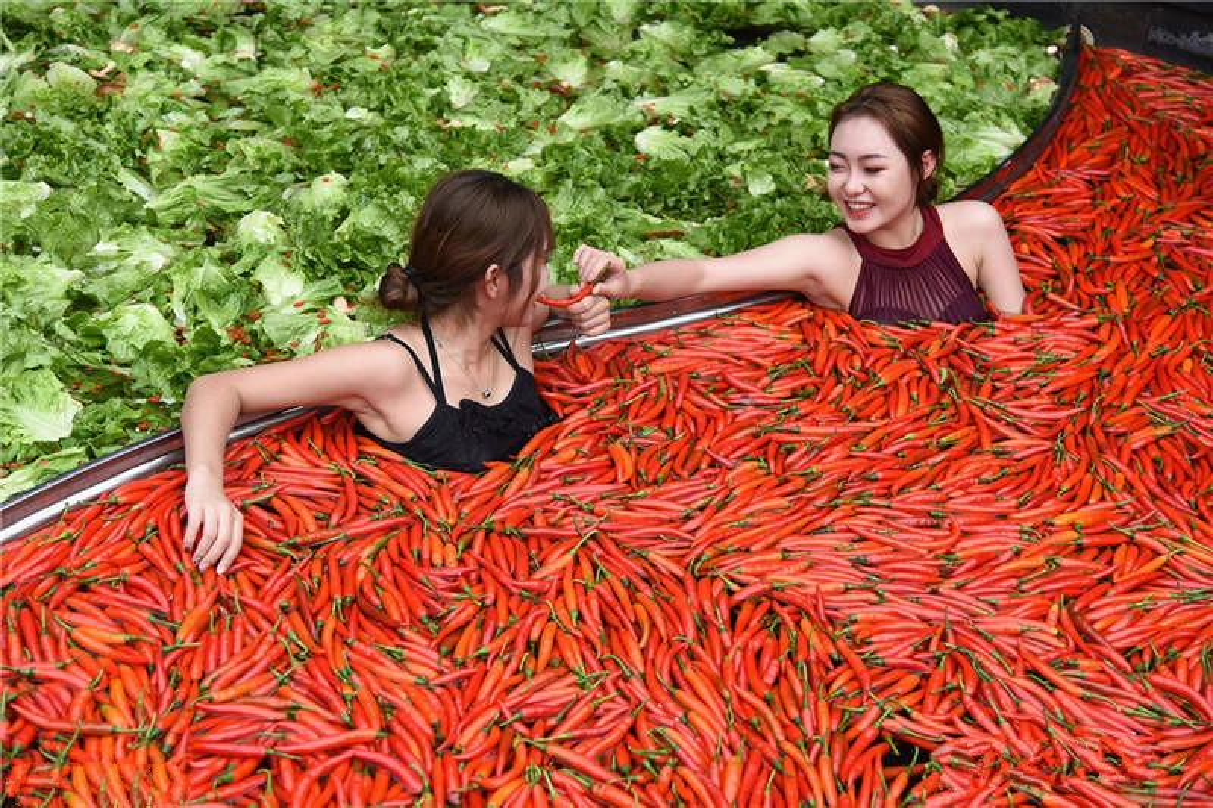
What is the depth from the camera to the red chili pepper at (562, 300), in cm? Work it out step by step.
Edge pixels: (536, 301), (594, 286)
True span across the line of sight ≈ 18.9 cm
Span in the image = √((594 - 536)² + (301 - 286)²) = 60 px
Focal length ≈ 1180 px
Depth = focal length × true span / span in the image = 1180 × 18.9 / 60 = 371.7 cm
